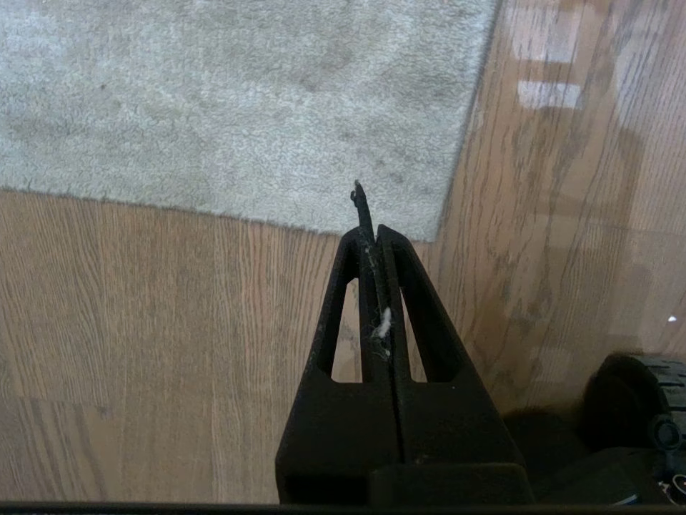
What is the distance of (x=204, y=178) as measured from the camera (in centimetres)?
45.3

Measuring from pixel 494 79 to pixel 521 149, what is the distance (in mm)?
72

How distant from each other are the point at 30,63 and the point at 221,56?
17.8 centimetres

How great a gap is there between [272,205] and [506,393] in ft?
1.199

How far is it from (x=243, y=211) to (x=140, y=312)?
7.46 inches

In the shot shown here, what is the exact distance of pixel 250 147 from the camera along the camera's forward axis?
0.440 metres

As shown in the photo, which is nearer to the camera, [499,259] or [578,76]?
[578,76]

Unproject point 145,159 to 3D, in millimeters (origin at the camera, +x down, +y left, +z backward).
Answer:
(-96, 194, -448)

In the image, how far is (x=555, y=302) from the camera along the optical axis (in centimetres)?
51.7

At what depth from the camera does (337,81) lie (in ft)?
1.356

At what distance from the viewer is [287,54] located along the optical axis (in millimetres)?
408

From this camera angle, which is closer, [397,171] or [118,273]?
[397,171]

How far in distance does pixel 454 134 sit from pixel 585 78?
0.418 feet

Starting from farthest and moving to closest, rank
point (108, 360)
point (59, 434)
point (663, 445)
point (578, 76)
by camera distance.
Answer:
1. point (59, 434)
2. point (108, 360)
3. point (578, 76)
4. point (663, 445)

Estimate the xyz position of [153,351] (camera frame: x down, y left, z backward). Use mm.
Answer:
(115, 232, -553)

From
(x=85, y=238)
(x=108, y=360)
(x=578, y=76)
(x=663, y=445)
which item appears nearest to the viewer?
(x=663, y=445)

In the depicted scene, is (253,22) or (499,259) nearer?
(253,22)

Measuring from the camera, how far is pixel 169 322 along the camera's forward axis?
53.5cm

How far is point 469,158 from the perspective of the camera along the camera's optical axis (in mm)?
456

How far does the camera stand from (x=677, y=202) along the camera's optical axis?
468mm

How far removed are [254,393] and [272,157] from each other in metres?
0.301

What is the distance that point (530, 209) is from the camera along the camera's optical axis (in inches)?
18.69

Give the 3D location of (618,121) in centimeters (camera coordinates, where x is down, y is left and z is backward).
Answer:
(-12.7, -25.9, -43.8)
